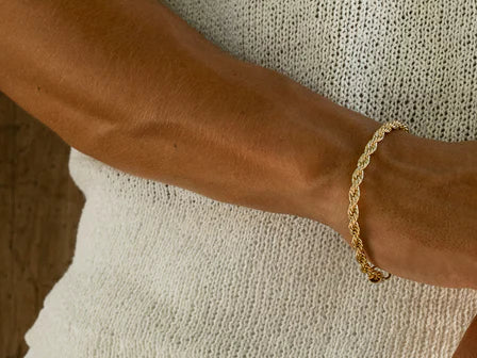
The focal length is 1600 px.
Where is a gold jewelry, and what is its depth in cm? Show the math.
Pixel: (356, 199)
Endpoints: (362, 273), (381, 123)
Size in pixels = √((381 - 362)² + (273 - 123)²) = 151 px
Real size ≈ 6.2 cm
Distance = focal length · real size / size in pixels = 1600 · 6.2 / 151 = 65.7 cm
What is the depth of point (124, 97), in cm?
68.3
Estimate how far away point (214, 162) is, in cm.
67.7
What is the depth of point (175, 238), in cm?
73.0
